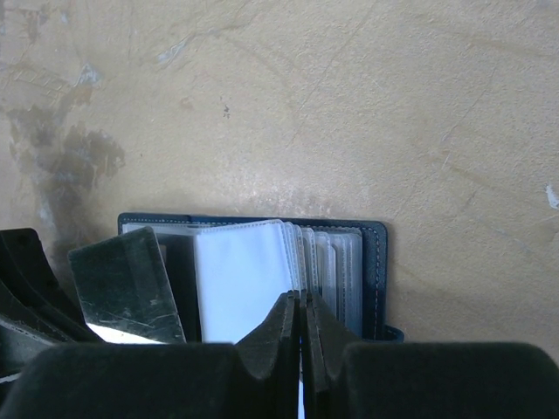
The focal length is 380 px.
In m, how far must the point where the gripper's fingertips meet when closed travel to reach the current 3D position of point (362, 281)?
0.030

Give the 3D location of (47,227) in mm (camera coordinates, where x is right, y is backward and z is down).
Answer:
(-162, -275, 13)

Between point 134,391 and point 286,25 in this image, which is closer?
point 134,391

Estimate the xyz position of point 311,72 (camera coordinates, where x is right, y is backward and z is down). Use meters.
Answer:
(0.014, -0.169, -0.061)

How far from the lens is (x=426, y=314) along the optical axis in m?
0.146

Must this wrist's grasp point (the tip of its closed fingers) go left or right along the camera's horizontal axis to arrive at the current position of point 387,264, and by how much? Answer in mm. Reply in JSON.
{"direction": "right", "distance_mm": 36}

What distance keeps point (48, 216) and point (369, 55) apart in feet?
0.792

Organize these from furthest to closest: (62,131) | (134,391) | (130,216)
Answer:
(62,131), (130,216), (134,391)

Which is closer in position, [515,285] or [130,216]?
[515,285]

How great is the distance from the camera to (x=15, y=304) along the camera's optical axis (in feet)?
0.657

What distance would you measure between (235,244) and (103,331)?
0.082 metres

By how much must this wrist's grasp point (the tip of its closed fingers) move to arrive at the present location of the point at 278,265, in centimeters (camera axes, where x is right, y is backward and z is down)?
(-0.8, -1.7, -1.4)

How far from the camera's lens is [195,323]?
188 mm

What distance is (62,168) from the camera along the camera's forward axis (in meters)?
0.264

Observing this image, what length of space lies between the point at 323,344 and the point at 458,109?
10.4 cm

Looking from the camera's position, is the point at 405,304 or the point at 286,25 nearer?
the point at 405,304

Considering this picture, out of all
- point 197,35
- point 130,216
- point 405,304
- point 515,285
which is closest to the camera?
point 515,285

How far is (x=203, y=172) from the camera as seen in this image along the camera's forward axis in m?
0.202

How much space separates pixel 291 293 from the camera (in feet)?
0.450

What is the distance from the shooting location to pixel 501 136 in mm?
131

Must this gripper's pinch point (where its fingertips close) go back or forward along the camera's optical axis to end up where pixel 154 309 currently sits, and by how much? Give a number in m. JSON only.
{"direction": "forward", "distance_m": 0.038}

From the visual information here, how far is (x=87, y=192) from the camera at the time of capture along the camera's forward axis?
0.824 ft

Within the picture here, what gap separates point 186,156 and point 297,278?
3.73 inches

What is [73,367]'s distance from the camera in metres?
0.035

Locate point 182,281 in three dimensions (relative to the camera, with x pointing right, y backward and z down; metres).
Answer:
(-0.048, -0.192, 0.036)

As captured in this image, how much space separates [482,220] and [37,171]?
0.287m

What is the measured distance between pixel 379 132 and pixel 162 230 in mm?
123
